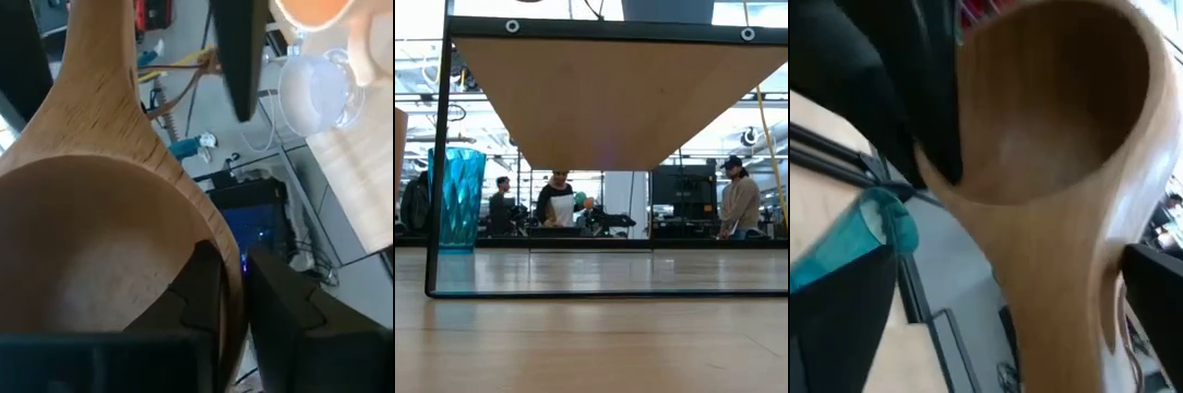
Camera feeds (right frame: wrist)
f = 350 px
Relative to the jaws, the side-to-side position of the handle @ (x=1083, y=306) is 2 centimeters to the right.
